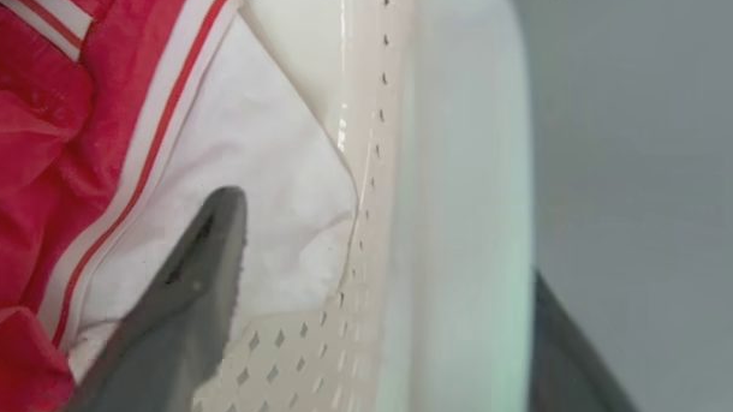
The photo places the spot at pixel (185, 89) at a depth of 0.230 metres.
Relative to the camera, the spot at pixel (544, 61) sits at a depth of 0.222 metres.
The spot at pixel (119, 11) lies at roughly 0.216 metres from the camera.
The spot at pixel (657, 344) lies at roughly 0.248 metres from the camera.
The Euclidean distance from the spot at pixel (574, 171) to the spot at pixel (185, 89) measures 0.156 metres.
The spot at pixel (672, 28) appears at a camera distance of 0.214 metres.
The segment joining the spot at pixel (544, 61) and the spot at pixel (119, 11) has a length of 0.161 metres.
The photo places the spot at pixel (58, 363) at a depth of 0.228 metres.
